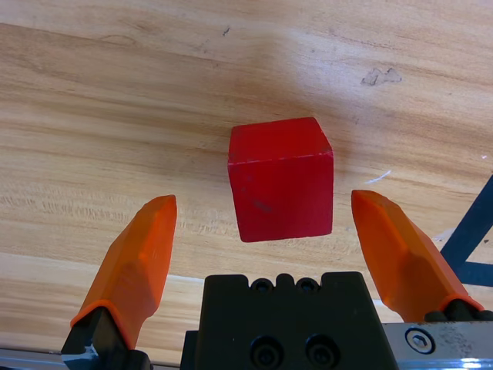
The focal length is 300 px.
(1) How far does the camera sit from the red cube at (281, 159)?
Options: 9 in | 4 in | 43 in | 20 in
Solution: 4 in
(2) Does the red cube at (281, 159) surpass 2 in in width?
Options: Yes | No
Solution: No
